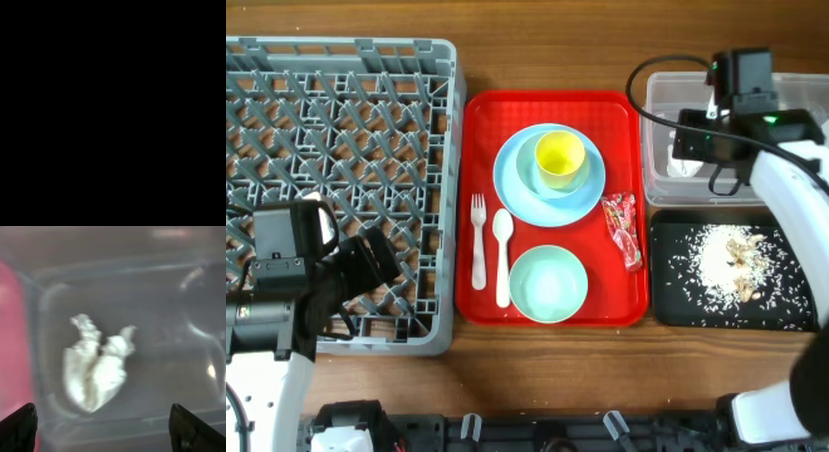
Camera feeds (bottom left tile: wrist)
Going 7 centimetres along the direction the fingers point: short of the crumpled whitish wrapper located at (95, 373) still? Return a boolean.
true
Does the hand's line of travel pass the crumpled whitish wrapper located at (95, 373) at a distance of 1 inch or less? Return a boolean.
false
